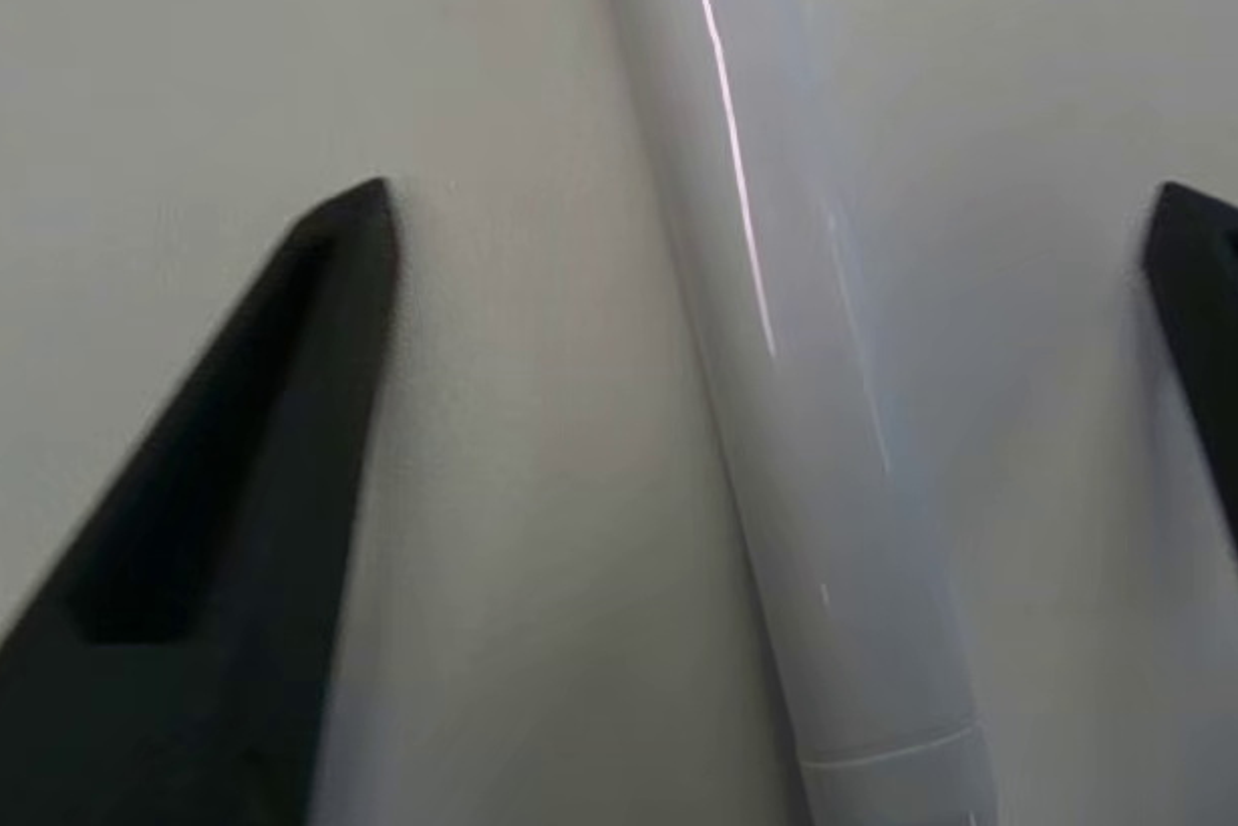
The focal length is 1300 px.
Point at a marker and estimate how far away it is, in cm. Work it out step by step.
Pixel: (711, 29)
Edge pixels: (680, 286), (854, 243)
Apparent span = sqrt((854 - 680)^2 + (286 - 243)^2) = 179 px
Actual span ≈ 1.6 cm
Depth = focal length * actual span / apparent span = 1300 * 1.6 / 179 = 11.6 cm
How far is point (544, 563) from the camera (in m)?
0.12
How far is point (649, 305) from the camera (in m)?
0.12
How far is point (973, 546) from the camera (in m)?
0.12
